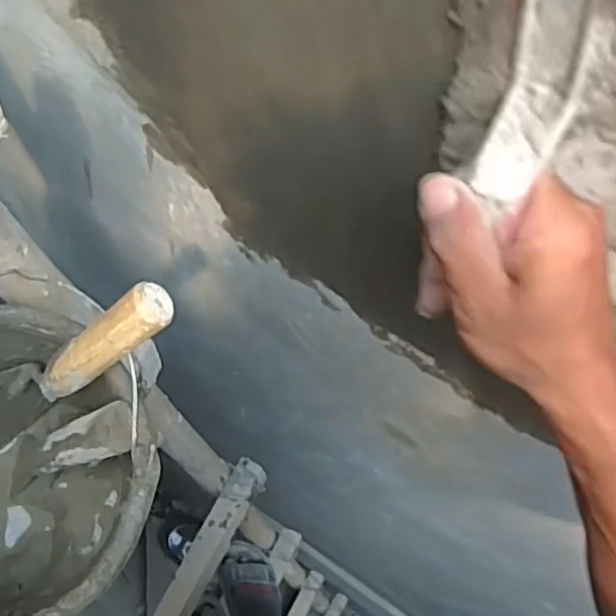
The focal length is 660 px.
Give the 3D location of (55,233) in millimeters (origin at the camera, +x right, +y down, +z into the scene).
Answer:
(-349, -98, 877)

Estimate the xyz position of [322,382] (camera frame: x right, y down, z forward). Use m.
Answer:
(0.006, 0.090, 0.773)

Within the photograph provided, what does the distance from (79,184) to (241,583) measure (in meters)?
0.919

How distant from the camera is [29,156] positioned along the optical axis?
70.8 centimetres

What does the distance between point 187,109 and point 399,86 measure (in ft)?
0.556

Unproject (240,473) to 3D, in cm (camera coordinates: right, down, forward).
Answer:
(-11.6, 27.0, 104.2)

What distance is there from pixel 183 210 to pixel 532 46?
36.1 centimetres

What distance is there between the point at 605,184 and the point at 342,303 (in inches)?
10.82

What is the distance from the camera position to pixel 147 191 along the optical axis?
0.616 m

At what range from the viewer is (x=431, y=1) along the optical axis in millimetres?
313

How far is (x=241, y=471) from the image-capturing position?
3.422 ft

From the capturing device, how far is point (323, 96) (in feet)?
1.296

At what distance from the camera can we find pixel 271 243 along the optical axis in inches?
22.35

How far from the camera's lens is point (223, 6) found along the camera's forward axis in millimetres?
376

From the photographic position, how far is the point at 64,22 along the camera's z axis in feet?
1.536

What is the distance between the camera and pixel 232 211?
0.564 m
